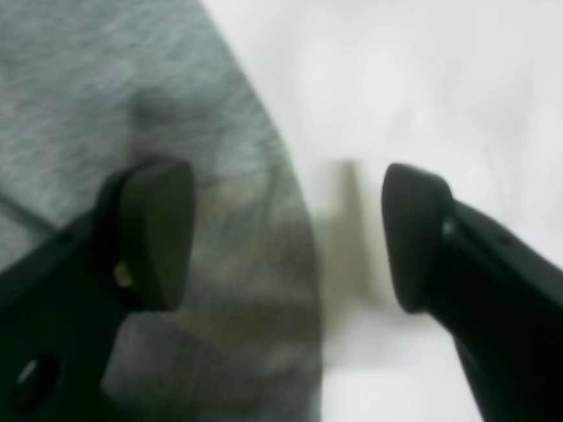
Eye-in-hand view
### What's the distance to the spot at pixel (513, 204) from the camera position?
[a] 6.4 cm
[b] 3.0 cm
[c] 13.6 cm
c

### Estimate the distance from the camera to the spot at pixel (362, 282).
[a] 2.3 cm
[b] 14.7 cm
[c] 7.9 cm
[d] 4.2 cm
b

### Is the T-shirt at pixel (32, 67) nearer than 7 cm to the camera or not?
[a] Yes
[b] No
b

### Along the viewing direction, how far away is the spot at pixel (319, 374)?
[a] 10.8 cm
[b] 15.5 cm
b

